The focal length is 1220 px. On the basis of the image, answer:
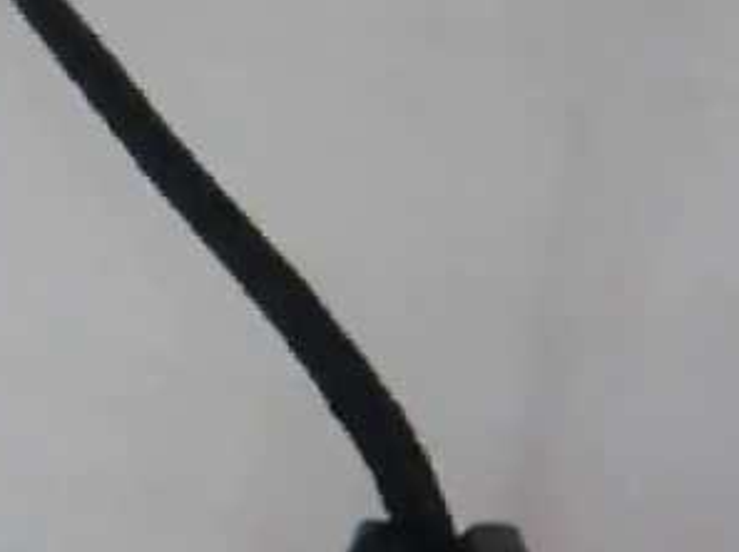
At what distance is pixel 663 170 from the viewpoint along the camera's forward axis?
0.364 metres

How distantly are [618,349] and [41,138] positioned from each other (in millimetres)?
171

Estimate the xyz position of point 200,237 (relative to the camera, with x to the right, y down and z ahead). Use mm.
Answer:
(-46, -10, 333)

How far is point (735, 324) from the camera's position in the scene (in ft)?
1.193

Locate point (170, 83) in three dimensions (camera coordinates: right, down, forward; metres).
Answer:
(-0.054, -0.052, 0.336)

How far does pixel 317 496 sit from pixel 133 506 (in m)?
0.049

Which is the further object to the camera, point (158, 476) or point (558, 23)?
point (558, 23)

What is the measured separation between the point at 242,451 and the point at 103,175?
82 millimetres

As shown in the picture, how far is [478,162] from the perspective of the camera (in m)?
0.352

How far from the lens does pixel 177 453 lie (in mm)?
326

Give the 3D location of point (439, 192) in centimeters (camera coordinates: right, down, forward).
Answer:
(2.0, -2.4, 34.9)

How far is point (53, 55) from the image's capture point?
1.084 feet

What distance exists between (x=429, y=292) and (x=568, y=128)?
0.065 metres

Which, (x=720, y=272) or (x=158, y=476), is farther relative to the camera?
(x=720, y=272)

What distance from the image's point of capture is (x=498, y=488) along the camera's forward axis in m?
0.342

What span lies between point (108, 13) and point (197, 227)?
0.204 ft

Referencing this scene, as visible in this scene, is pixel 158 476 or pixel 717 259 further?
pixel 717 259

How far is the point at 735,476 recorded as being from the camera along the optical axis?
358mm

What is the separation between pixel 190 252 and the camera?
1.089 ft

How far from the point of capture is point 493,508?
0.342 meters

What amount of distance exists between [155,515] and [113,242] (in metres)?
0.073
